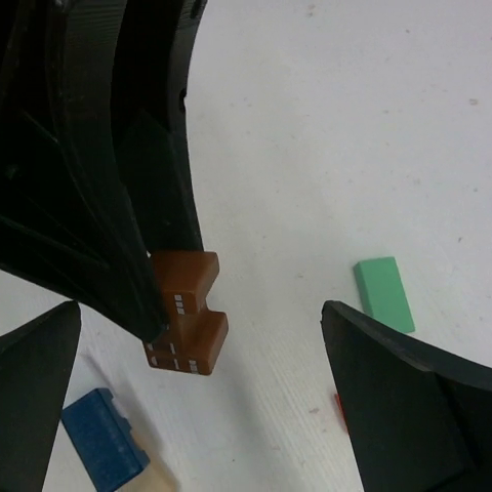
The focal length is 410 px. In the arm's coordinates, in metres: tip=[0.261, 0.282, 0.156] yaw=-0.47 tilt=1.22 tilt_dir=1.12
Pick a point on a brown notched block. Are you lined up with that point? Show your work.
Brown notched block: pixel (190, 347)
Where the gripper would land if lowered straight down: (205, 308)
Gap right in the image ≈ -0.006 m
Gap up in the image ≈ -0.014 m
Image right, in the arm's axes = (cos(yaw), sin(yaw)) = (cos(-0.47), sin(-0.47)) = (0.892, -0.453)
Image up, in the arm's axes = (-sin(yaw), cos(yaw)) = (0.453, 0.892)
Move = gap right × image right + gap up × image up = -0.006 × (0.892, -0.453) + (-0.014) × (0.453, 0.892) = (-0.012, -0.010) m
New position = tip + move = (0.261, 0.282) + (-0.012, -0.010) = (0.249, 0.272) m
Length of the move = √((-0.012)² + (-0.010)²) = 0.016 m
Lined up (within 0.02 m)? 0.016 < 0.02, so yes
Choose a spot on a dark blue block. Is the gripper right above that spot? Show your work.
Dark blue block: pixel (100, 436)
Where the gripper would land if lowered straight down: (205, 308)
Gap right in the image ≈ -0.068 m
Gap up in the image ≈ -0.058 m
Image right, in the arm's axes = (cos(yaw), sin(yaw)) = (cos(-0.47), sin(-0.47)) = (0.892, -0.453)
Image up, in the arm's axes = (-sin(yaw), cos(yaw)) = (0.453, 0.892)
Move = gap right × image right + gap up × image up = -0.068 × (0.892, -0.453) + (-0.058) × (0.453, 0.892) = (-0.087, -0.021) m
New position = tip + move = (0.261, 0.282) + (-0.087, -0.021) = (0.174, 0.261) m
Length of the move = √((-0.087)² + (-0.021)²) = 0.089 m
Lined up (within 0.02 m)? 0.089 ≥ 0.02, so no
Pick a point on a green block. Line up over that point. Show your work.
Green block: pixel (382, 296)
Where the gripper would land if lowered straight down: (205, 308)
Gap right in the image ≈ 0.127 m
Gap up in the image ≈ 0.037 m
Image right, in the arm's axes = (cos(yaw), sin(yaw)) = (cos(-0.47), sin(-0.47)) = (0.892, -0.453)
Image up, in the arm's axes = (-sin(yaw), cos(yaw)) = (0.453, 0.892)
Move = gap right × image right + gap up × image up = 0.127 × (0.892, -0.453) + 0.037 × (0.453, 0.892) = (0.130, -0.025) m
New position = tip + move = (0.261, 0.282) + (0.130, -0.025) = (0.391, 0.257) m
Length of the move = √(0.130² + (-0.025)²) = 0.132 m
Lined up to begin with (within 0.02 m)? 0.132 ≥ 0.02, so no
